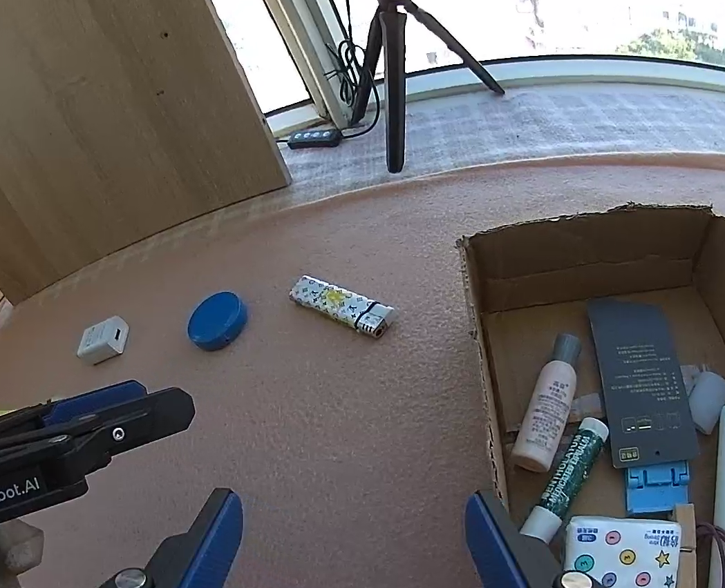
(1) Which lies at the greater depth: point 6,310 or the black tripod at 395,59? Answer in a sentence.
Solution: Looking at point 6,310 and the black tripod at 395,59, the one further back is point 6,310.
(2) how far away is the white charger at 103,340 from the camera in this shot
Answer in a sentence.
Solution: Relative to the camera, the white charger at 103,340 sits at a depth of 342 mm.
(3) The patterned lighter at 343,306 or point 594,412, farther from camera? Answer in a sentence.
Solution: Comparing the patterned lighter at 343,306 with point 594,412, the object at greater depth is the patterned lighter at 343,306.
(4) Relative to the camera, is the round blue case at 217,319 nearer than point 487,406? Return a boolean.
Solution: False
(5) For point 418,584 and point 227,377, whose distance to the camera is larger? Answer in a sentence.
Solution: Of point 418,584 and point 227,377, the camera is farther from point 227,377.
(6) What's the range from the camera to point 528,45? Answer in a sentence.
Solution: Measured from the camera, point 528,45 is 453 mm away.
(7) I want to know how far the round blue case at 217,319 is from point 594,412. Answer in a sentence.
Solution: Going straight from the round blue case at 217,319 to point 594,412 covers 265 mm.
